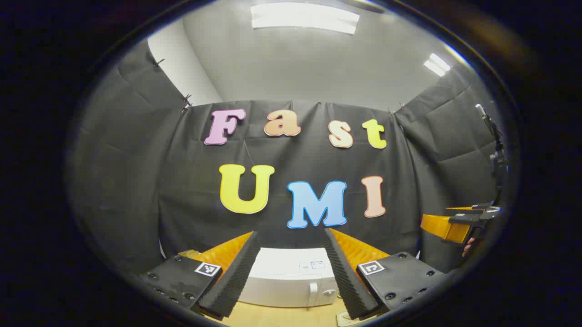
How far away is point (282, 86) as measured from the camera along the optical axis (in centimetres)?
218.1

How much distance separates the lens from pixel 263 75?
6.402 feet

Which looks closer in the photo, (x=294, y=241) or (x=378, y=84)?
(x=294, y=241)

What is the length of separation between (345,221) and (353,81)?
7.688ft

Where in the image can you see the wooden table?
(282, 315)

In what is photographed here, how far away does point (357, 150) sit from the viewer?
3.188ft

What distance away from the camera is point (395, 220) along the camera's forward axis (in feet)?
2.523

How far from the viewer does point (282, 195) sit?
832mm

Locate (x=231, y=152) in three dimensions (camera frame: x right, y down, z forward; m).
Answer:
(-0.397, -0.102, 0.908)

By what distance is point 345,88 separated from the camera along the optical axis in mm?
2030

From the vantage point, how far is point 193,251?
61.2 centimetres

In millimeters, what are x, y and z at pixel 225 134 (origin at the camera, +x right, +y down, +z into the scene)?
(-480, -264, 966)

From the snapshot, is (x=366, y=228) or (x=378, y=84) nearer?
(x=366, y=228)

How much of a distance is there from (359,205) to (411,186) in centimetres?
48.1

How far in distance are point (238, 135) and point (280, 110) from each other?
1.292 feet

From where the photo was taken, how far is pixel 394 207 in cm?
80.6

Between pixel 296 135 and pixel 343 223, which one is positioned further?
pixel 296 135

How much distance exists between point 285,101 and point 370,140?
779mm
